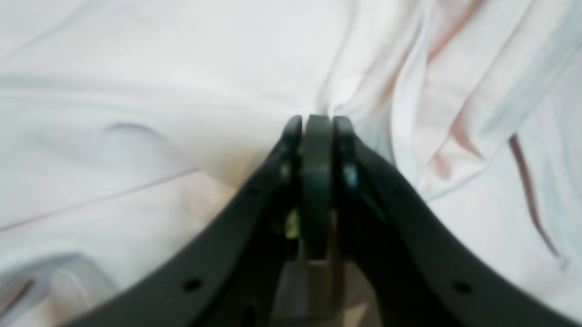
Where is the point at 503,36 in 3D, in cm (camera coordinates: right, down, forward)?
(7.9, -4.8, 11.7)

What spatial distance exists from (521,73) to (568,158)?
0.038m

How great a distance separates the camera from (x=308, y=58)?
0.410 ft

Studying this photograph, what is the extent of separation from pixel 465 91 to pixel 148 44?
0.121 metres

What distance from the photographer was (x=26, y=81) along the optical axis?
0.137 metres

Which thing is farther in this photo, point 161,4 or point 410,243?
point 161,4

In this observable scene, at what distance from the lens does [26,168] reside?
0.138 metres

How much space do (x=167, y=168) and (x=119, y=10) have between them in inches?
2.50

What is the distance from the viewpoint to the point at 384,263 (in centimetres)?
7.7

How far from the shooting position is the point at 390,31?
0.395 ft

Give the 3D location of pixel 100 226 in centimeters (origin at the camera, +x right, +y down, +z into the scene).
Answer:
(-7.3, 2.5, 13.7)

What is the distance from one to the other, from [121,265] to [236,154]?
6.2 centimetres

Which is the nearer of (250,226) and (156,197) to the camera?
(250,226)

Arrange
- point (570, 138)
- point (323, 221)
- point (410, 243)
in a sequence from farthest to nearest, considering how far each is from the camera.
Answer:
1. point (570, 138)
2. point (323, 221)
3. point (410, 243)

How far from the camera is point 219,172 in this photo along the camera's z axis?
0.131 metres

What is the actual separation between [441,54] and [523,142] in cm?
4.7

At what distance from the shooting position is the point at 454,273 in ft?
0.187

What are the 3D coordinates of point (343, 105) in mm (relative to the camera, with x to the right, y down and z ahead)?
(20, -21, 122)

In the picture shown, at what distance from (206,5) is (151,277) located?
10.9 cm

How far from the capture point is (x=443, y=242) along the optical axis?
65mm

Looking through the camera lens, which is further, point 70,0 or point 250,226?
point 70,0

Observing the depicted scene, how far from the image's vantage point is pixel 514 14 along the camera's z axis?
117mm

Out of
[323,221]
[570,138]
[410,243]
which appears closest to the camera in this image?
[410,243]
